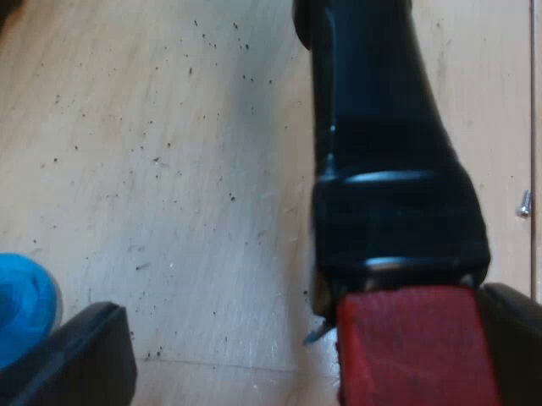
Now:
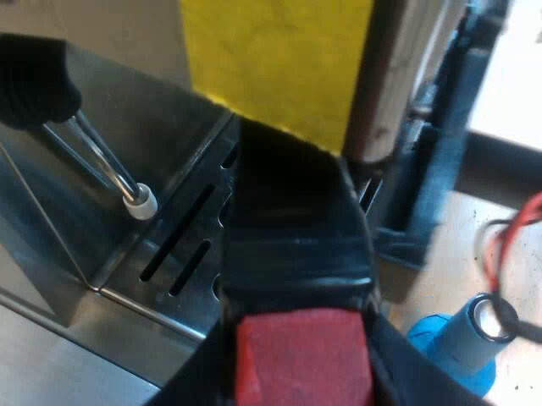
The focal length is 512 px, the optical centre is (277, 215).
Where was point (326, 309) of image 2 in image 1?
moved
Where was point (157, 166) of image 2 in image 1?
out of view
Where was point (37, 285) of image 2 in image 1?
out of view
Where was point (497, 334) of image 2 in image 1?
out of view
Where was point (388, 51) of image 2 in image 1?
out of view
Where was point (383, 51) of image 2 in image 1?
out of view
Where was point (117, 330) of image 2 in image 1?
out of view
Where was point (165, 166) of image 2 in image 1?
out of view
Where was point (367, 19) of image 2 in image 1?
out of view
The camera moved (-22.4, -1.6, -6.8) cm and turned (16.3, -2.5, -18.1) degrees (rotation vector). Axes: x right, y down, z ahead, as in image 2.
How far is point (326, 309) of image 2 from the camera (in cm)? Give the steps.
Match in image 1: it moved, so can't triangulate
Estimated depth ~ 8.6 cm
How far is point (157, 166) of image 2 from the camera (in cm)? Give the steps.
Match in image 1: out of view, so can't triangulate
Estimated depth ~ 25.8 cm
